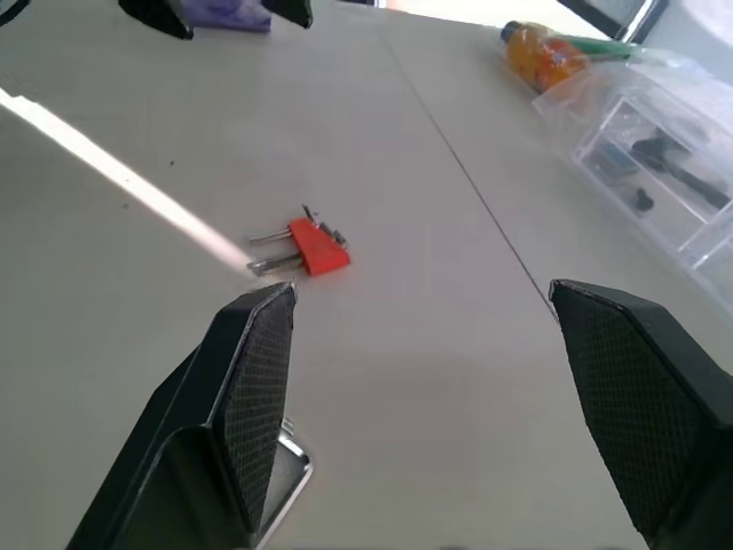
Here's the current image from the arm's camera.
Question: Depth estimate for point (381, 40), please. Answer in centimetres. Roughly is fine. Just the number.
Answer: 59

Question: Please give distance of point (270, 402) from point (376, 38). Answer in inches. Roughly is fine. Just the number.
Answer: 24

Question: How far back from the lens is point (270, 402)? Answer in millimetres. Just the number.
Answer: 80

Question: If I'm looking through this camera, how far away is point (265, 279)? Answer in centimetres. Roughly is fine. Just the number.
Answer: 27

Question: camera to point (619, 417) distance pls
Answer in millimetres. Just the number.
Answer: 75

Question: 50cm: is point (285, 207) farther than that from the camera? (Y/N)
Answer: N

